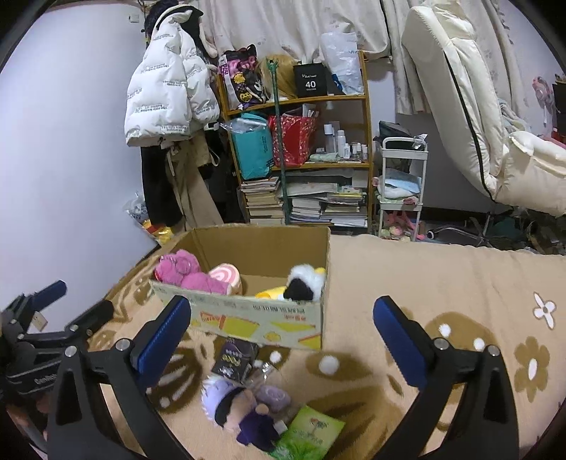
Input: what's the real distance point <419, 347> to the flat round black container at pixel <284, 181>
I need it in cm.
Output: I'd need a view that shows the flat round black container, and this one doesn't.
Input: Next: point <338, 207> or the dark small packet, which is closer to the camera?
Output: The dark small packet sits closer.
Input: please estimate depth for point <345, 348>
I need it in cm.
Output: That's 26.7 cm.
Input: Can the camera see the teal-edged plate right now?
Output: No.
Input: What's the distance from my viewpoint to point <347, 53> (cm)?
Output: About 68.5 cm from the camera.
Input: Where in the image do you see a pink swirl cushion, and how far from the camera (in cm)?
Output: <226, 278>, 33.8 cm
